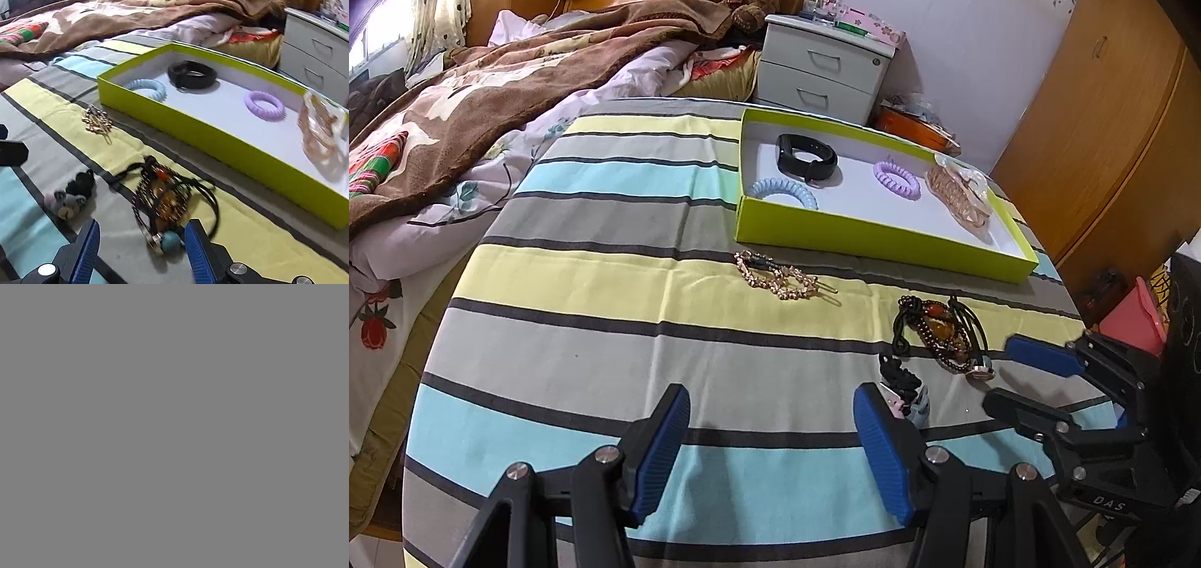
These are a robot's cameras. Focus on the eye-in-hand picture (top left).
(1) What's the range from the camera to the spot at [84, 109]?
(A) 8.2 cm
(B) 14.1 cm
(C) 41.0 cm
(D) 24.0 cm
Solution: D
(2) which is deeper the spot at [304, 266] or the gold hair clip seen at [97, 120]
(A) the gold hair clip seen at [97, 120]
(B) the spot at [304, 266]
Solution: A
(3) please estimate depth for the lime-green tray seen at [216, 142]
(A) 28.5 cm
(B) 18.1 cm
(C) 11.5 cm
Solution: B
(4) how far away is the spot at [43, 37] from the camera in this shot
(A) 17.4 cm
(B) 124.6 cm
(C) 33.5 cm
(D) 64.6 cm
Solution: D
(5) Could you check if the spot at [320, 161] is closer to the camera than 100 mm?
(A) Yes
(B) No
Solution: B
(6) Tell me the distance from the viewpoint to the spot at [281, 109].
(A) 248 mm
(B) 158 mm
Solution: A
